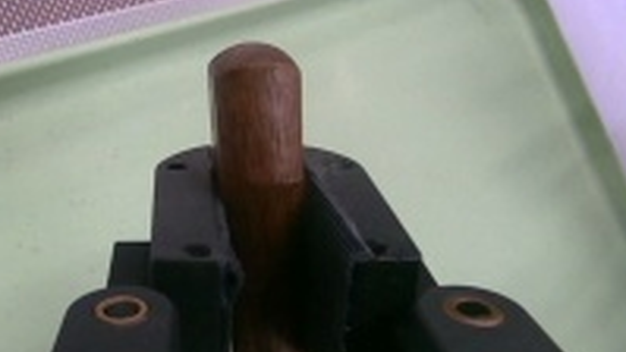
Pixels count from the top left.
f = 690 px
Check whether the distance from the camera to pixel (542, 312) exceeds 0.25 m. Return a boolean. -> True
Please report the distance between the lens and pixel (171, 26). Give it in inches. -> I'd say 7.0 in.
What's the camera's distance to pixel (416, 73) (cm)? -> About 28.7 cm from the camera.
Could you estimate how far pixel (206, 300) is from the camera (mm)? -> Maybe 75 mm.
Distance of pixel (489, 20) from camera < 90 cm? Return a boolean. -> True
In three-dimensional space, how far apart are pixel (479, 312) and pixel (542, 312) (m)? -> I'd say 0.251 m.
